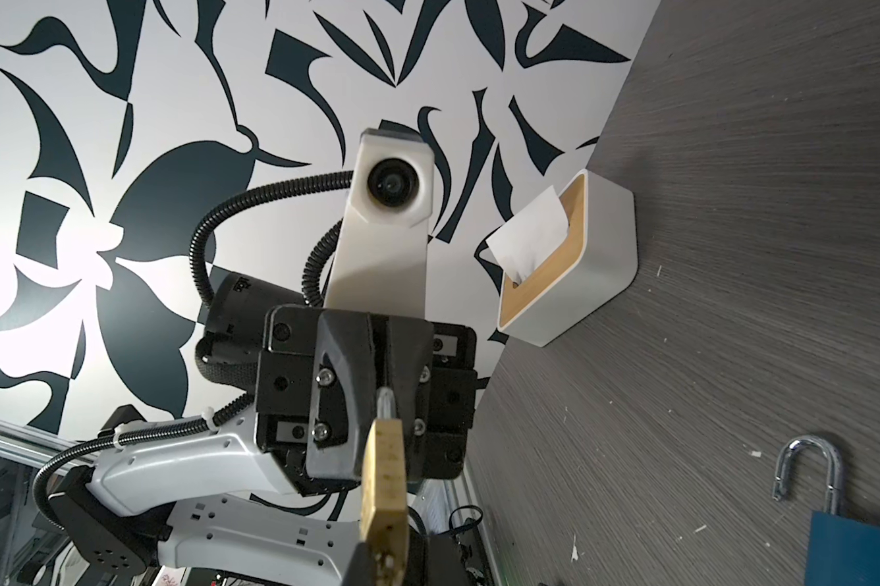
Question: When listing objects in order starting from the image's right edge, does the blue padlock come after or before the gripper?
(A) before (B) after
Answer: A

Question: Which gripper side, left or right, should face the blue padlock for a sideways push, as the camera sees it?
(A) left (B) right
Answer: B

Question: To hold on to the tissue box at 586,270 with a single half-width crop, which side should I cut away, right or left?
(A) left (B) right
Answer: A

